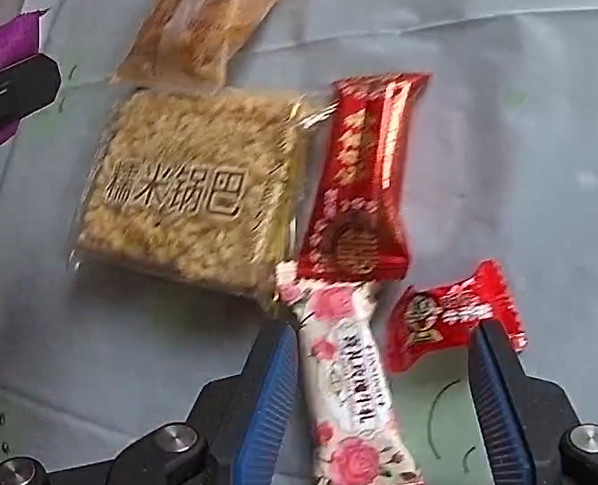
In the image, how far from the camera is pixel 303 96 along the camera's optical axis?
18.8cm

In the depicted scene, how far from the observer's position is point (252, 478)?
0.258 ft

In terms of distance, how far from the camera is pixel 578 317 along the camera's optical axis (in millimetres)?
147

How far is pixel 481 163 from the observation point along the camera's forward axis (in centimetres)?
17.3

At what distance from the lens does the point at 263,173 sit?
0.19 metres

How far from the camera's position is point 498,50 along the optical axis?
0.18 meters

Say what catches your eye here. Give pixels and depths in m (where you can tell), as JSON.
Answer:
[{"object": "orange-brown clear-wrapped snack", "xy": [211, 15]}, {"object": "long red bar", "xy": [363, 180], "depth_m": 0.173}, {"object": "white rose-print bar", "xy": [358, 404], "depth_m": 0.156}, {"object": "square rice-cracker pack", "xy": [193, 189], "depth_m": 0.198}, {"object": "small red candy", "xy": [452, 314], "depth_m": 0.151}]

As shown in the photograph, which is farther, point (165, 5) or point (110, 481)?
point (165, 5)

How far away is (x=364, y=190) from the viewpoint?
0.564 feet

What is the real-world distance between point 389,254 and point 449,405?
0.05 m

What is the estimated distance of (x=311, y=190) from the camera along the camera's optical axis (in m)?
0.19

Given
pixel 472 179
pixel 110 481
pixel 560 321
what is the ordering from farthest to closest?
1. pixel 472 179
2. pixel 560 321
3. pixel 110 481

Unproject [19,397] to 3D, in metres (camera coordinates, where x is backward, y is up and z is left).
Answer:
(-0.244, -0.079, 0.142)

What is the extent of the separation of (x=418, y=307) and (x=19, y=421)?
0.21 metres

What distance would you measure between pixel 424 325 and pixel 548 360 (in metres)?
0.04

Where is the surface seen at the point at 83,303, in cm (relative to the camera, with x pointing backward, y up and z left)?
(-23.7, -2.9, 9.9)

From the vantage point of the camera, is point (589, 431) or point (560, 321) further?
point (560, 321)

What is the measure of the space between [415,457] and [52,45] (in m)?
0.31
